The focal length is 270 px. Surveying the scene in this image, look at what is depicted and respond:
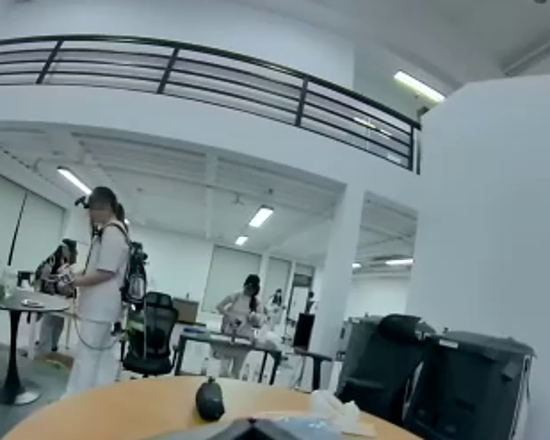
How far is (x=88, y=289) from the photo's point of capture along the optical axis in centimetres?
144.1

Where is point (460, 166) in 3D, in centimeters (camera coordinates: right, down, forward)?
(186.5, -61.4, 253.9)

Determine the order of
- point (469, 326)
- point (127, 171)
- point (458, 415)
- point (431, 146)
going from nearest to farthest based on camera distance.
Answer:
1. point (458, 415)
2. point (469, 326)
3. point (431, 146)
4. point (127, 171)

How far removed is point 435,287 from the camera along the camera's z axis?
7.774 ft

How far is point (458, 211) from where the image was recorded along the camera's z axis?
2.402 meters

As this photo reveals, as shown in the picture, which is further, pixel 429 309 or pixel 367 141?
pixel 367 141

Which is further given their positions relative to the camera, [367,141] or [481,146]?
[367,141]

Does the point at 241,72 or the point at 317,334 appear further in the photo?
the point at 241,72

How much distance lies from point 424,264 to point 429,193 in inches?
32.18

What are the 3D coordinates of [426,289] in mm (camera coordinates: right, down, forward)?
(1536, 635, 2475)

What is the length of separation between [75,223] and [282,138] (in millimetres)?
4847

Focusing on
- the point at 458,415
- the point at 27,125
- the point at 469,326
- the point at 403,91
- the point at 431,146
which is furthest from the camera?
the point at 403,91

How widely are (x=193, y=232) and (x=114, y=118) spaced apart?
3314mm

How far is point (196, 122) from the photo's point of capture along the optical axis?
251.3cm

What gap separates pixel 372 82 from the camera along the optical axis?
4396mm

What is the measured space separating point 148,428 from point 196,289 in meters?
4.999

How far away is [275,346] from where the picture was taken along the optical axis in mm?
2454

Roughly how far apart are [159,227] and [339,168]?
12.600ft

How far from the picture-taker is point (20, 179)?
352.7 centimetres

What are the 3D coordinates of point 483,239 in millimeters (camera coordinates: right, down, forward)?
(1783, 83, 2038)

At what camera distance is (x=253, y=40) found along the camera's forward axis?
3.219 m

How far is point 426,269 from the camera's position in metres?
2.573

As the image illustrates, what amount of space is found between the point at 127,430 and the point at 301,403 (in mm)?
514
